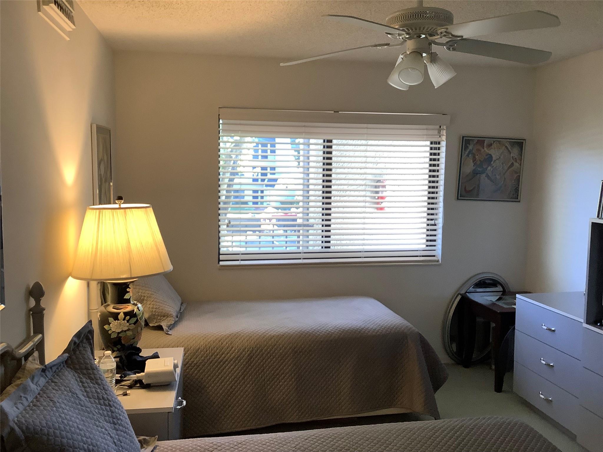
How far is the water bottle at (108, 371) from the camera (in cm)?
215.0
